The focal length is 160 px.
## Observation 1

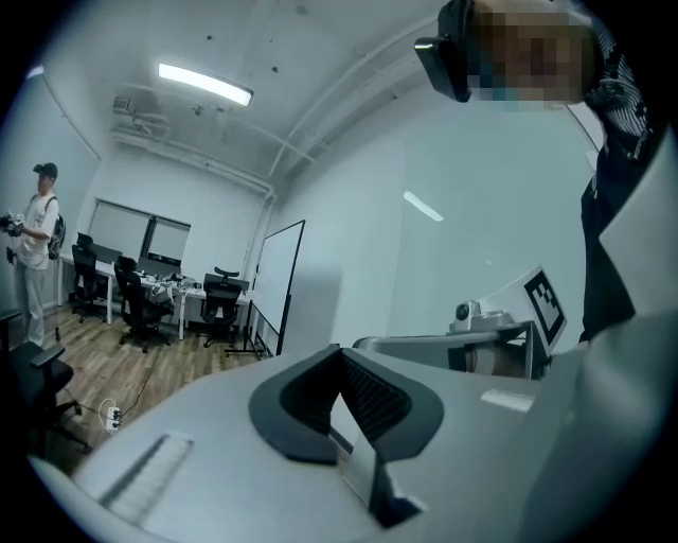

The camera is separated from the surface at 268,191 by 3.07 metres.
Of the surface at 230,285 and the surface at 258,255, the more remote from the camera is the surface at 258,255.
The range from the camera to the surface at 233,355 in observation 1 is 2.06 metres.
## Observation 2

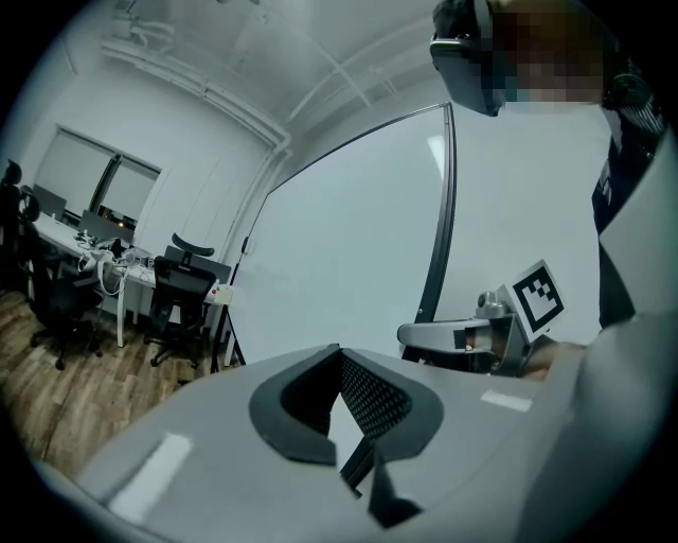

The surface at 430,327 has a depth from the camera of 0.15 metres.
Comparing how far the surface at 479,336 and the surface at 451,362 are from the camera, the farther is the surface at 451,362.
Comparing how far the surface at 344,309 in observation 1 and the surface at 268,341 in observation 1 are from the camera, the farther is the surface at 268,341 in observation 1.
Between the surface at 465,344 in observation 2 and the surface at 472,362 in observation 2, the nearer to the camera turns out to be the surface at 465,344 in observation 2.
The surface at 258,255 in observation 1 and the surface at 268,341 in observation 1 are 1.78 metres apart.
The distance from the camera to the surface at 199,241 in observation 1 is 2.52 metres.
